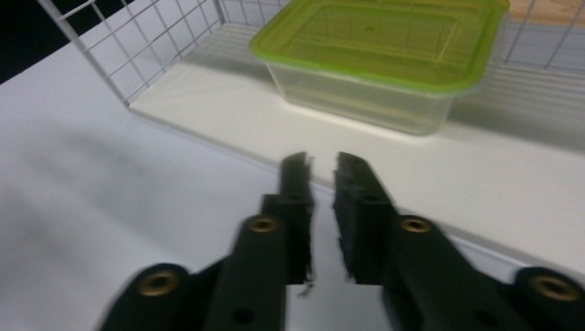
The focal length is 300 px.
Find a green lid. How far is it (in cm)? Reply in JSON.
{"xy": [380, 35], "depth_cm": 24.9}
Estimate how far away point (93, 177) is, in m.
0.252
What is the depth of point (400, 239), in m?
0.067
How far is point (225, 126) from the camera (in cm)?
24.2
